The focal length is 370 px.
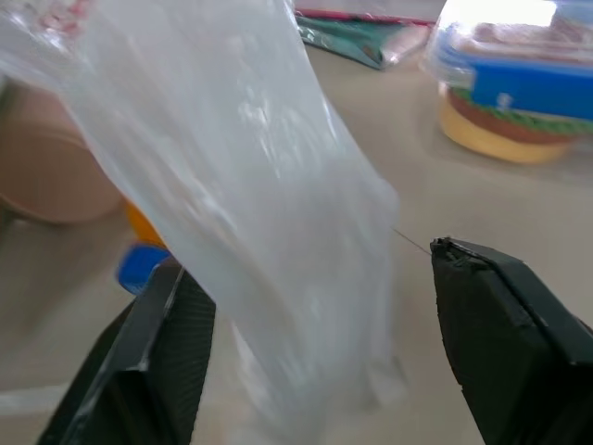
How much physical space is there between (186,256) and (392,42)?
28.8 centimetres

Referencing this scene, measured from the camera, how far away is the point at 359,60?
315 millimetres

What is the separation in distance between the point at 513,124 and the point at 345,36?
0.555 feet

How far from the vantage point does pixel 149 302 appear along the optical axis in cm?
6.5

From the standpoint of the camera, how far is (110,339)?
0.203 feet

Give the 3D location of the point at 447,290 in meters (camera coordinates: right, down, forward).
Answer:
(0.038, 0.017, 0.088)

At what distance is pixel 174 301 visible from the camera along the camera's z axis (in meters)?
0.07

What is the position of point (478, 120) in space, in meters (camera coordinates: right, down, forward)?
(0.105, -0.058, 0.204)

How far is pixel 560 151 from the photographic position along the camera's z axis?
0.689 feet

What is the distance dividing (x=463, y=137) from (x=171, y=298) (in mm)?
204

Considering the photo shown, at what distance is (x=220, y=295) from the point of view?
7.6 centimetres

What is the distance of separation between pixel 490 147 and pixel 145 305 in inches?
8.37

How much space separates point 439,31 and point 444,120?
0.05 m

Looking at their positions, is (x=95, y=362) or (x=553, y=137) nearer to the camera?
(x=95, y=362)

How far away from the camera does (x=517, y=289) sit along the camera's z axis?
0.07m

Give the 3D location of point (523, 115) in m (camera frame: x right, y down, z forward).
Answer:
(0.121, -0.056, 0.191)

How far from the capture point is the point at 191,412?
2.71 inches

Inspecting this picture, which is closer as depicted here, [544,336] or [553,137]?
[544,336]

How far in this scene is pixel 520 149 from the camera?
20.8cm

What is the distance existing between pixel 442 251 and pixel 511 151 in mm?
156
